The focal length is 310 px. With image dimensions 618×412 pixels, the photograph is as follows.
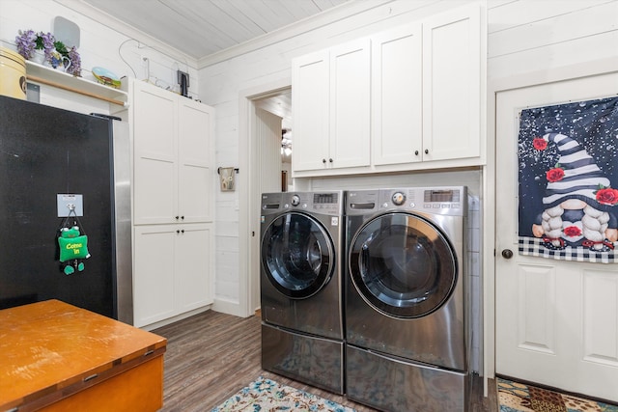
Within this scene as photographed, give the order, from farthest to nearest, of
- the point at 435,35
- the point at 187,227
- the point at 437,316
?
1. the point at 187,227
2. the point at 435,35
3. the point at 437,316

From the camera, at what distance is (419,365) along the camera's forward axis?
165cm

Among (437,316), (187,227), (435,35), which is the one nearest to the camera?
(437,316)

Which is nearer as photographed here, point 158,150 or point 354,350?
point 354,350

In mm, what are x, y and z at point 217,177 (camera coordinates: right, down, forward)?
(-1009, -320, 3473)

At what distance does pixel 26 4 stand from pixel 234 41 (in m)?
1.60

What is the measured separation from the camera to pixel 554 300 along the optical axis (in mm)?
1973

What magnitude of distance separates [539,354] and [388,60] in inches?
84.3

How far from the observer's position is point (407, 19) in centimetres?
242

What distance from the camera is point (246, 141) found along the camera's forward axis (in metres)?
3.28

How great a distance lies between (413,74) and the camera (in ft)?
6.53

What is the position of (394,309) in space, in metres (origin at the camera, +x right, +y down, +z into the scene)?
(0.46, 0.56, 1.71)

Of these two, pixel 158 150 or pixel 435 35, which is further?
pixel 158 150

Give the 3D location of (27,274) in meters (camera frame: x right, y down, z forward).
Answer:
(-1.45, 0.35, 1.61)

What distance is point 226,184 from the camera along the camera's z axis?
3.35m

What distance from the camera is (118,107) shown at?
9.08ft

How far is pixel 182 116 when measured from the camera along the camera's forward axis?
3.09 m

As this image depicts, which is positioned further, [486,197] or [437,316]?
[486,197]

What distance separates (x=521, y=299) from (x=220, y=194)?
2.83 metres

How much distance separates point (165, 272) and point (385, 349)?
83.7 inches

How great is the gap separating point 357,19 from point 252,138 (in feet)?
4.86

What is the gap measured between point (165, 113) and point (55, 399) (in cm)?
262

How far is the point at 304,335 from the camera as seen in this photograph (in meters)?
2.02
